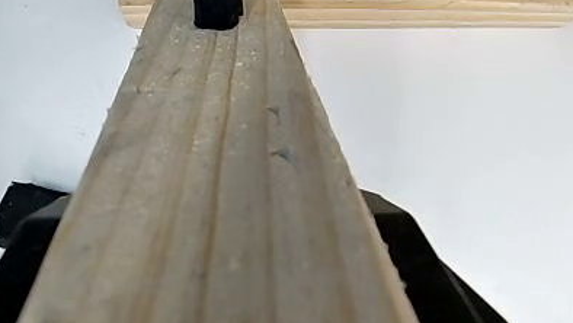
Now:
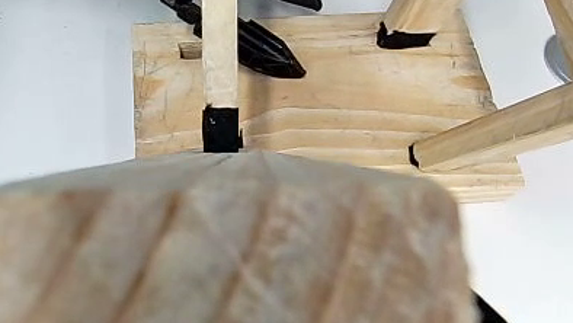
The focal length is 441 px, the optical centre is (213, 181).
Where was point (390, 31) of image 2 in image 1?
out of view
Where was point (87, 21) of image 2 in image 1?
out of view
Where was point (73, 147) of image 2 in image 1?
out of view
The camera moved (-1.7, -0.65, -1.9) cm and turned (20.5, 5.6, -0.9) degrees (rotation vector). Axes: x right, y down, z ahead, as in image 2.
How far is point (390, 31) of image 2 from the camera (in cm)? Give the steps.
In image 1: out of view, so can't triangulate
Depth by eye: about 29.2 cm
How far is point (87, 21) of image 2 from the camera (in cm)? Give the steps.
In image 1: out of view, so can't triangulate
Depth by eye: about 33.1 cm
